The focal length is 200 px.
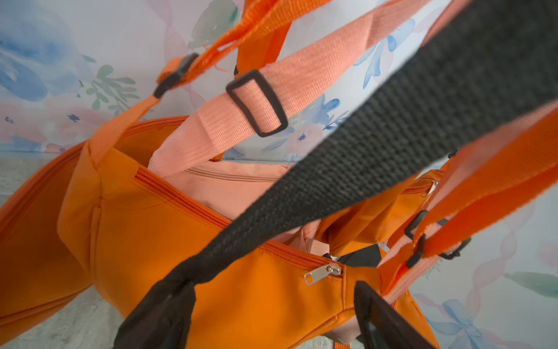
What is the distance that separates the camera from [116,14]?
23.9 centimetres

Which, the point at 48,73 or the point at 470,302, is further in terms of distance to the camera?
the point at 470,302

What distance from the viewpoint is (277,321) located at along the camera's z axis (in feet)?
0.604

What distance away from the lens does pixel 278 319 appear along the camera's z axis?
0.606ft

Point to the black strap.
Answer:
(393, 135)

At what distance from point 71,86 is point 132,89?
0.233 feet

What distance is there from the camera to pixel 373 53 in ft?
1.455

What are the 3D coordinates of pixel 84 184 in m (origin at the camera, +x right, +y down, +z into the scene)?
(-0.151, 0.004, 0.155)

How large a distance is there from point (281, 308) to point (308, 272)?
0.133 feet

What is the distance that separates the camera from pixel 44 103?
0.907ft

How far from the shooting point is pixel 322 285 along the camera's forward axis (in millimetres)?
186

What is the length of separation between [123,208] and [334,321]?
21.3 centimetres

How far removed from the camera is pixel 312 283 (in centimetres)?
18.8

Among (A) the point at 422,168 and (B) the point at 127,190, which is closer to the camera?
(A) the point at 422,168

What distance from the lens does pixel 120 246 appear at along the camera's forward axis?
0.176m

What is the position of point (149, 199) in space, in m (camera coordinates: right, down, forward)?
(-0.122, 0.019, 0.190)

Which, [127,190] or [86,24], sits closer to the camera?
[127,190]

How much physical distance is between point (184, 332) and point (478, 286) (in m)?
0.715
